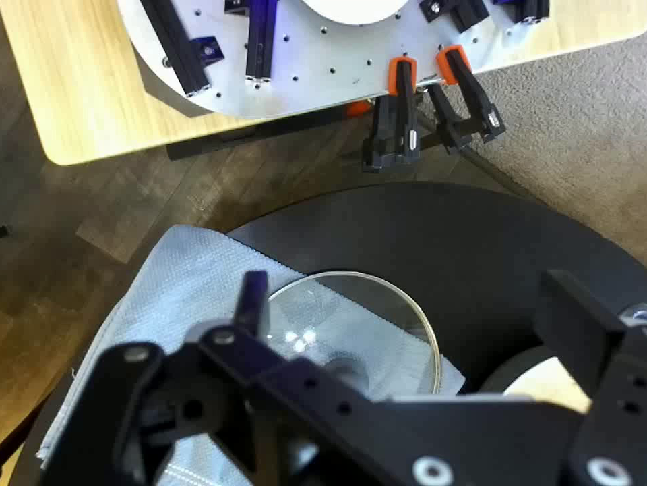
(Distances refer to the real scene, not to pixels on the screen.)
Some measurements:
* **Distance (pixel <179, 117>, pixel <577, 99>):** 1.31m
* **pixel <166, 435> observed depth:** 0.11m
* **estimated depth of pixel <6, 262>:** 1.31m
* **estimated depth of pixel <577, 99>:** 1.45m
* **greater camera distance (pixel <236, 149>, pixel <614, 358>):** pixel <236, 149>
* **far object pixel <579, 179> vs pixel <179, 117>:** pixel <579, 179>
